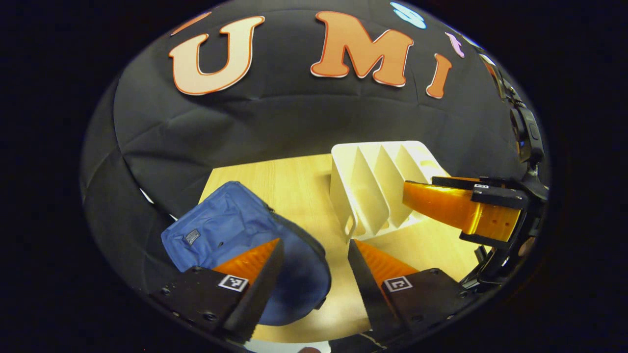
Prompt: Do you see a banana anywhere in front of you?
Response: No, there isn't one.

Prompt: Taking 24 cm as the threshold, is the blue schoolbag @ (230, 230) beyond it from the camera?
Response: Yes.

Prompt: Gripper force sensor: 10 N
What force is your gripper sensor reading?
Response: 10 N

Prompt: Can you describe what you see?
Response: A blue bag and a white divided rack sit on a pale wooden surface in front of a black backdrop with large letters, with orange-and-black gripper fingers in the foreground.

Prompt: Order the spot at (377, 124) and the white bookshelf @ (373, 191) by distance to the camera: which is closest?
Response: white bookshelf @ (373, 191)

